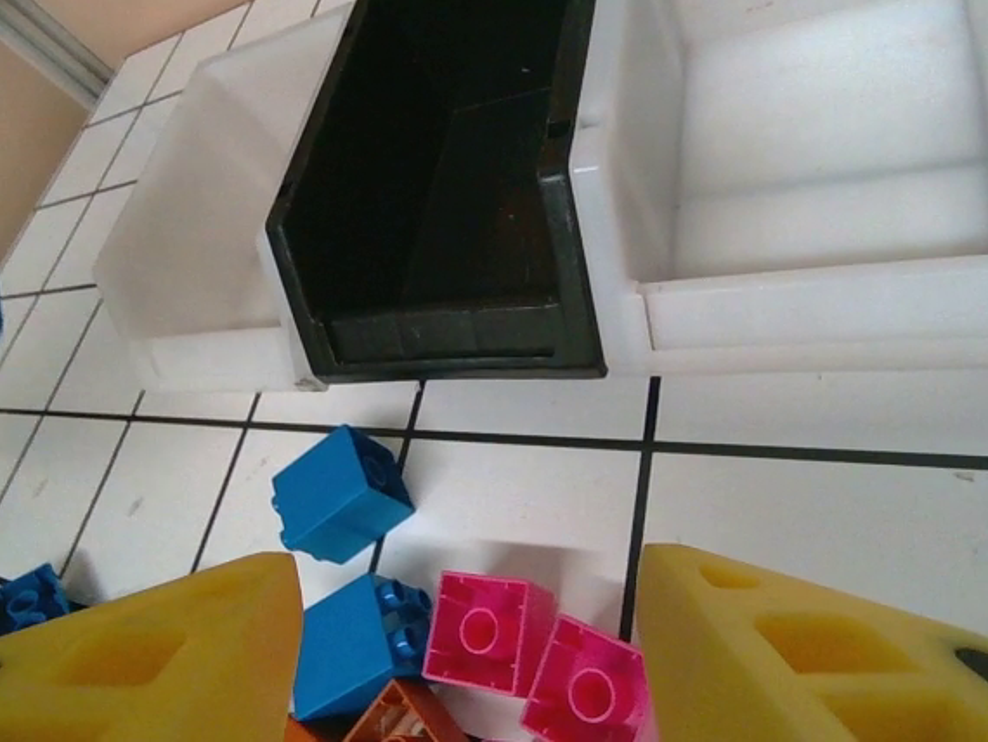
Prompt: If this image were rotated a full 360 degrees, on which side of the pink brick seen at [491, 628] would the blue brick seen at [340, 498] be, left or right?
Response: left

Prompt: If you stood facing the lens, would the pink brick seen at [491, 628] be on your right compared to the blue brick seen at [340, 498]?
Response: no

